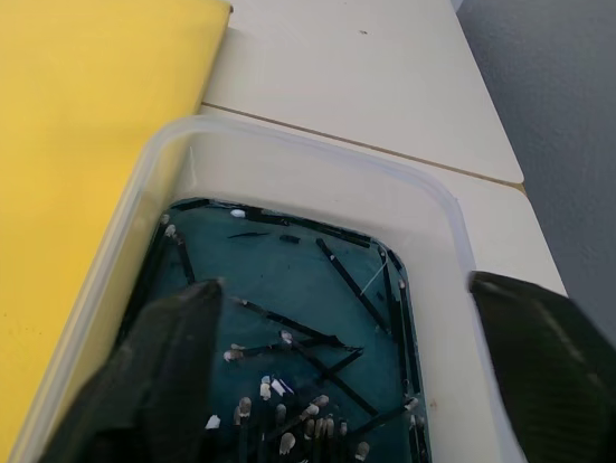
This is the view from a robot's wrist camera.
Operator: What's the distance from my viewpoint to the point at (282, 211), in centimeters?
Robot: 22.7 cm.
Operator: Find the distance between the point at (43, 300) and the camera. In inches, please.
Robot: 6.5 in.
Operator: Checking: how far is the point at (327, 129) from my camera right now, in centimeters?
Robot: 29.3 cm.
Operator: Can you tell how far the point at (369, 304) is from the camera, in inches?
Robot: 8.0 in.
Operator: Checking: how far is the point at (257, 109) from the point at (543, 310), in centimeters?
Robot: 23.7 cm.
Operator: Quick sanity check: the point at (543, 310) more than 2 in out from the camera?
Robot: Yes.
